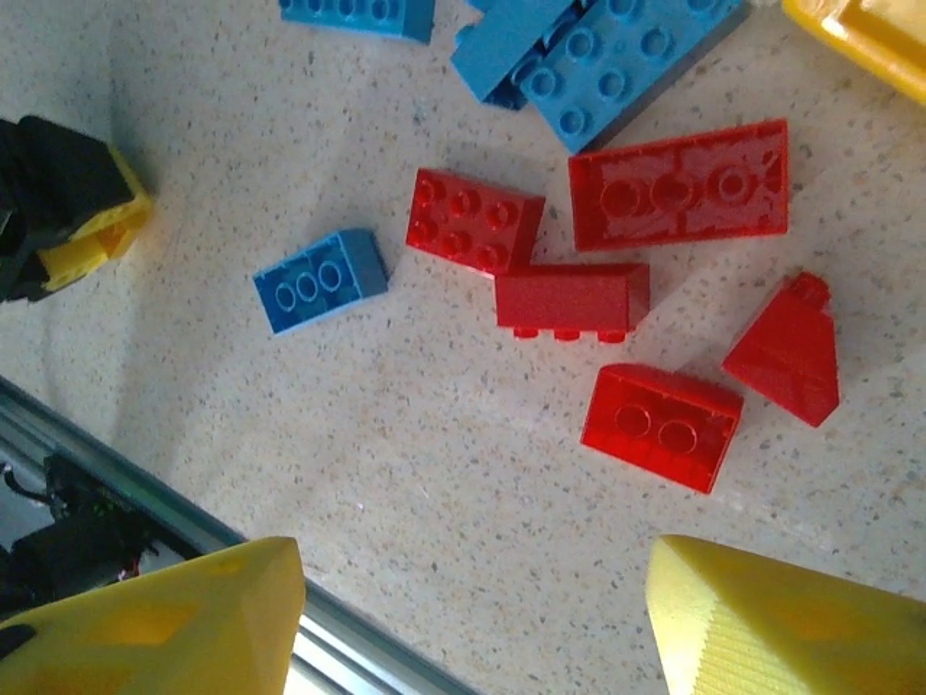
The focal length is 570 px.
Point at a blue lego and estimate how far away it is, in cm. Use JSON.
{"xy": [339, 271], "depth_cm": 25.0}
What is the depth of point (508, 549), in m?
0.272
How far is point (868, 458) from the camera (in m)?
0.186
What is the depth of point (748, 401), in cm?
20.0
